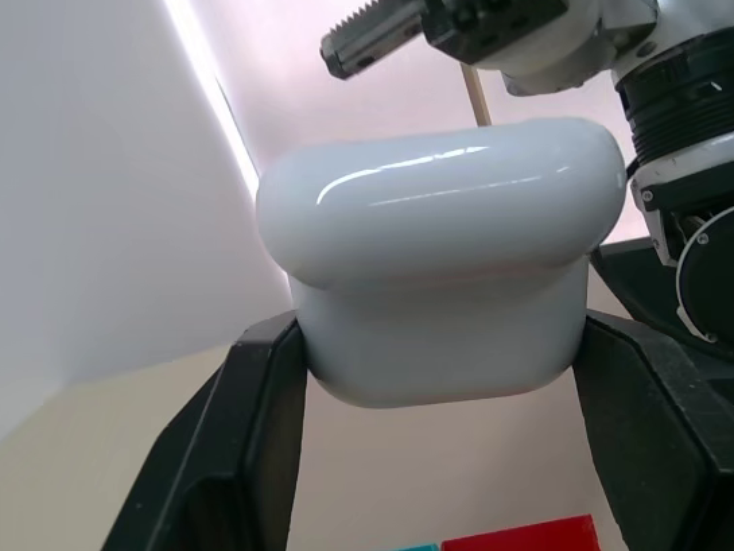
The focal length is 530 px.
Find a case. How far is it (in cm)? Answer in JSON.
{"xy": [435, 244], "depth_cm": 7.1}
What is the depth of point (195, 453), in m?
0.062
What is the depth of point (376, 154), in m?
0.072
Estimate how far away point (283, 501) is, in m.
0.078
